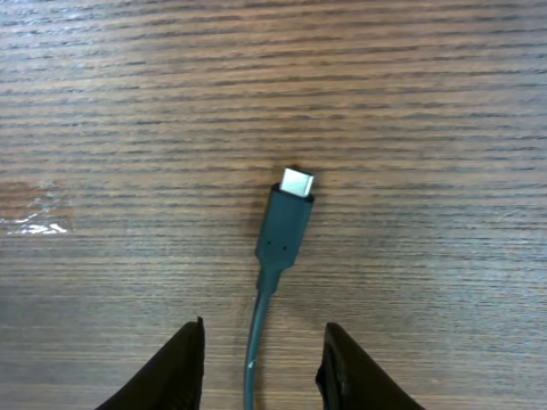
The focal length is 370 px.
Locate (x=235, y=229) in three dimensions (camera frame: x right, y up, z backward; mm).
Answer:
(-11, -7, -109)

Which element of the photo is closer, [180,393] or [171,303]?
[180,393]

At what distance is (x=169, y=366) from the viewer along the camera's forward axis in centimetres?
6.8

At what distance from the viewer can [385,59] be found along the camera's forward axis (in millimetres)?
87

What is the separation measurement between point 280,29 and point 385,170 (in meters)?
0.045

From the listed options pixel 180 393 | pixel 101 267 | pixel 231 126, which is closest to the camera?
pixel 180 393

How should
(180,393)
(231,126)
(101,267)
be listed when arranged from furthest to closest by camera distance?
(101,267) → (231,126) → (180,393)

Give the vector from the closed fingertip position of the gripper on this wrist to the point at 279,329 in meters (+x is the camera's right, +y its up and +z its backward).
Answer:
(0.005, -0.008, -0.032)

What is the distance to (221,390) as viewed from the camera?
142 millimetres

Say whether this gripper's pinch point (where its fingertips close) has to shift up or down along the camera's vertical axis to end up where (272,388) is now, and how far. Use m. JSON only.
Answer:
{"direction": "down", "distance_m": 0.036}

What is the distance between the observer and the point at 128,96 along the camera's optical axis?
0.092 metres

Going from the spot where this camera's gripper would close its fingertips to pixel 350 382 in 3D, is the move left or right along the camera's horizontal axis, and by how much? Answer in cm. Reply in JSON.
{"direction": "right", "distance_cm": 1.7}

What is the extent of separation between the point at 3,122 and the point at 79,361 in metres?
0.091

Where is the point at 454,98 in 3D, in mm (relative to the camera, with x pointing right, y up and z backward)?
(44, 26, -91)

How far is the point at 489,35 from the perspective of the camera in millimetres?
85

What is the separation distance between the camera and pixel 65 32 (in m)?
0.086

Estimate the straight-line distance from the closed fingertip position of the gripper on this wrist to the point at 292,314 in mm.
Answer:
30

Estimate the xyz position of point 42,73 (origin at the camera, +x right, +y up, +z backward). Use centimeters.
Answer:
(-5.8, 3.3, -9.0)

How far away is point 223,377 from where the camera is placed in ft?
0.454

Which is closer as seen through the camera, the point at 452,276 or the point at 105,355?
the point at 452,276

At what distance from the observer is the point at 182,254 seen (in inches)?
4.48

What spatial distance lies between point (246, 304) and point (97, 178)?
0.199ft

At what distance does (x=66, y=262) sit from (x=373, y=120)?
0.102 metres

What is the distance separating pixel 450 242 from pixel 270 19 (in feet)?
0.259

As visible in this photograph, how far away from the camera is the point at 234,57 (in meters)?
0.088

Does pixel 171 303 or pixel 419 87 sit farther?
pixel 171 303

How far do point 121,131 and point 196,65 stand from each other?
0.027 metres
